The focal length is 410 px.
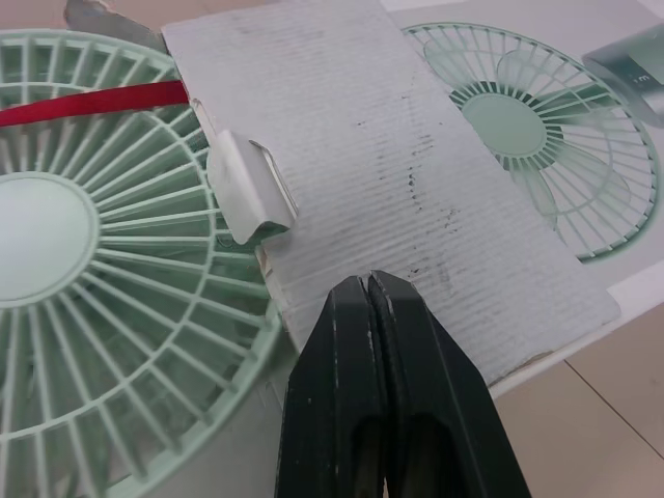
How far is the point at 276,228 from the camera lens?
0.103 metres

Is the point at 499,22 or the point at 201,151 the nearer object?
the point at 201,151

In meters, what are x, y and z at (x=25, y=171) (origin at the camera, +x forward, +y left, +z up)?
(0.108, 0.083, 0.020)

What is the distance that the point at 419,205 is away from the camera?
0.117 m

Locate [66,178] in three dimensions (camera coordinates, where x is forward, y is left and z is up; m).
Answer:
(0.107, 0.071, 0.018)

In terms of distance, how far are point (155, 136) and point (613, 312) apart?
13.4 cm

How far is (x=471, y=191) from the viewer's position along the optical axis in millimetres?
122

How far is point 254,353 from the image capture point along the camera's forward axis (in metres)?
0.100

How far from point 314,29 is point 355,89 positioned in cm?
3.1

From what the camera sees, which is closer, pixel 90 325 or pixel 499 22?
pixel 90 325

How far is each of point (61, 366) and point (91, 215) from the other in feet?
0.119

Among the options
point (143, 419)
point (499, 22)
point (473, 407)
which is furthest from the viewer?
point (499, 22)

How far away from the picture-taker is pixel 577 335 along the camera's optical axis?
0.334 ft

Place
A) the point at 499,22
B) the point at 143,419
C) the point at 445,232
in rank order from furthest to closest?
the point at 499,22 > the point at 445,232 > the point at 143,419

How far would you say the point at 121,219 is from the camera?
0.104 metres

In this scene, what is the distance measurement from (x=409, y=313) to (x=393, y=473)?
0.085ft

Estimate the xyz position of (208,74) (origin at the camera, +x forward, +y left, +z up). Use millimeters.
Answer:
(126, 39, 54)

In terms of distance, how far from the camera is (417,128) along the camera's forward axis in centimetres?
13.1

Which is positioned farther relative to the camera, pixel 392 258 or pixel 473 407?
pixel 392 258

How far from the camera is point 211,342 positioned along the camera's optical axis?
0.095 meters

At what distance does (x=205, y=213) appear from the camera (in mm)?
112

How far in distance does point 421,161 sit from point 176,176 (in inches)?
2.83

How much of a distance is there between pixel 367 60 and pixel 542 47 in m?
0.078
